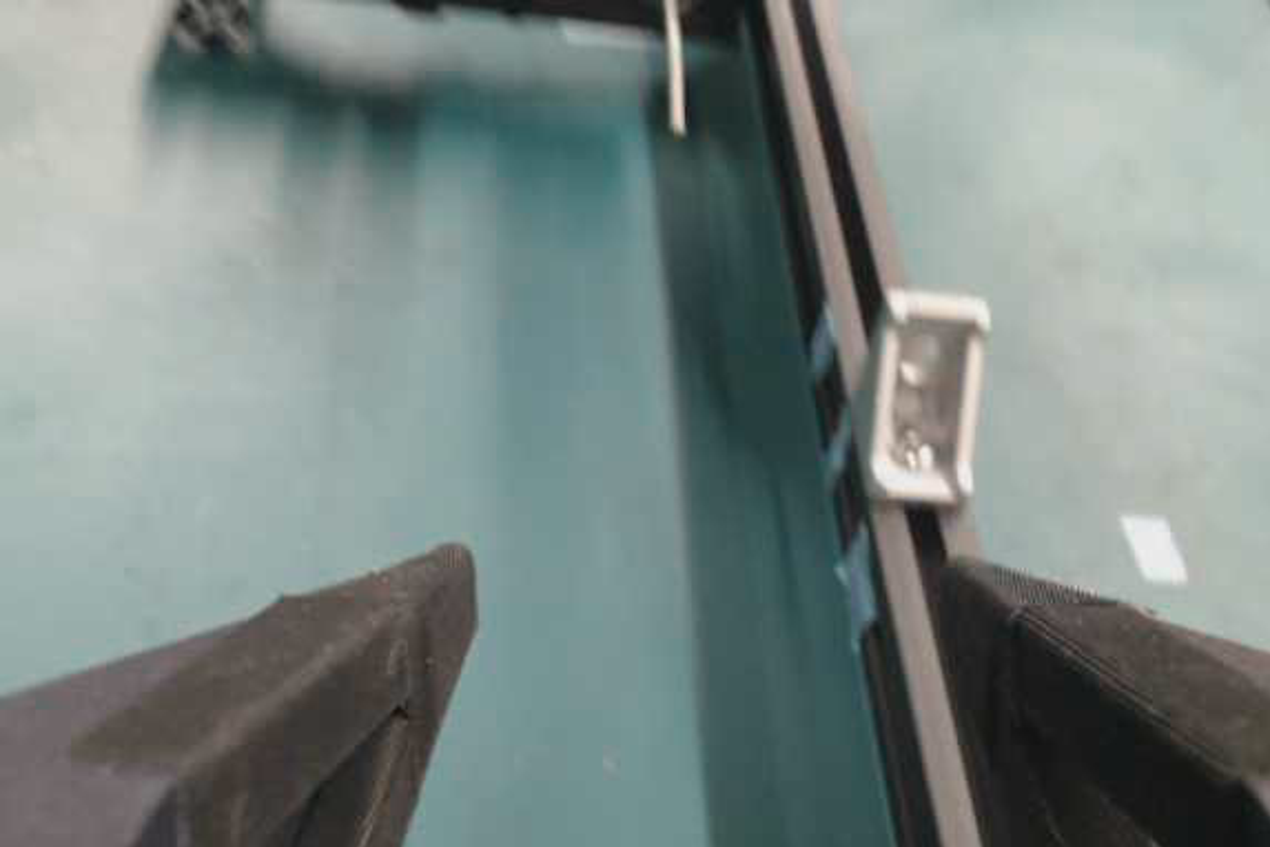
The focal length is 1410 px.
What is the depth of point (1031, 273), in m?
0.37
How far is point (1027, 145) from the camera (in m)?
0.42
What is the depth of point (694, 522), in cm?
29.6
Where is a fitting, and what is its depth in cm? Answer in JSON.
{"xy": [925, 400], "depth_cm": 26.8}
